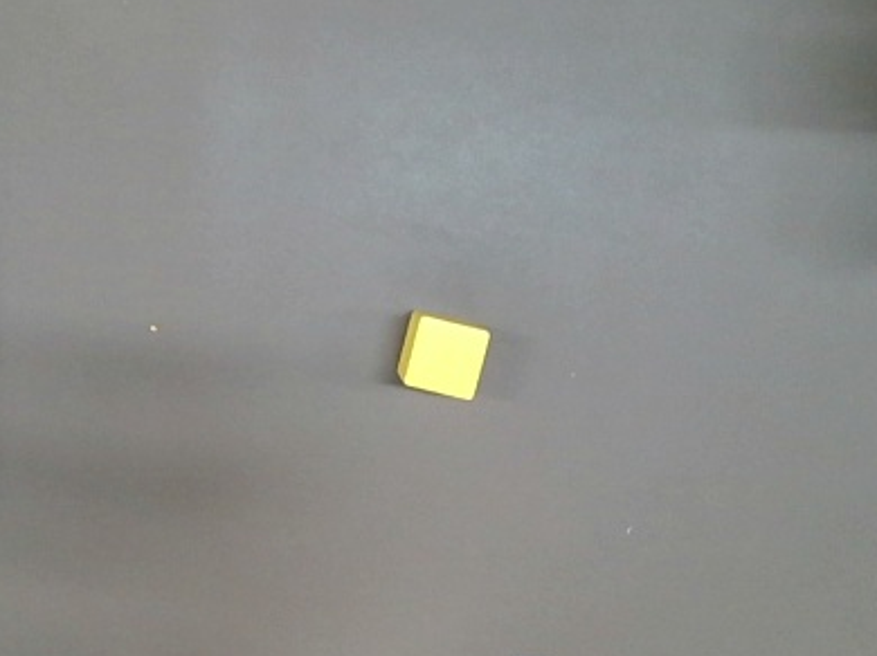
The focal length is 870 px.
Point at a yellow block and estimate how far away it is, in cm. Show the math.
Pixel: (444, 353)
Edge pixels: (403, 346), (481, 365)
Apparent size = sqrt((481 - 403)**2 + (365 - 346)**2) = 80 px
Physical size ~ 5.5 cm
Depth = focal length * physical size / apparent size = 870 * 5.5 / 80 = 59.8 cm
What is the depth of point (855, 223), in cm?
62.2
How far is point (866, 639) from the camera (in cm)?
66.8
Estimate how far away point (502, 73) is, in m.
0.610
